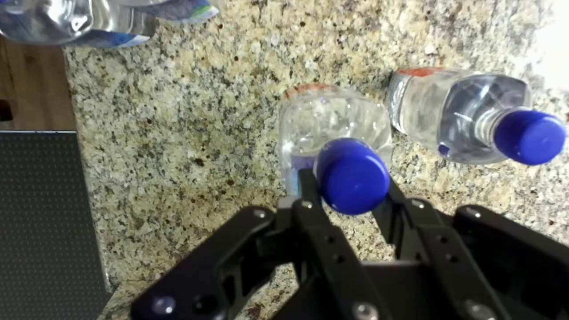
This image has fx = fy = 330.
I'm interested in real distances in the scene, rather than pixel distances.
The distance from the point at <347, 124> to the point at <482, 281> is 5 inches.
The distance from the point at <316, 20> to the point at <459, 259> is 11 inches.
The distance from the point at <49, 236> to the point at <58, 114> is 20 inches.
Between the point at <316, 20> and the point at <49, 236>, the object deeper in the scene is the point at <49, 236>.
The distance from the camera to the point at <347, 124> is 7 inches.
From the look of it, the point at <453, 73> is 10 inches from the camera.
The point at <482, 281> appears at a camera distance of 3 inches.
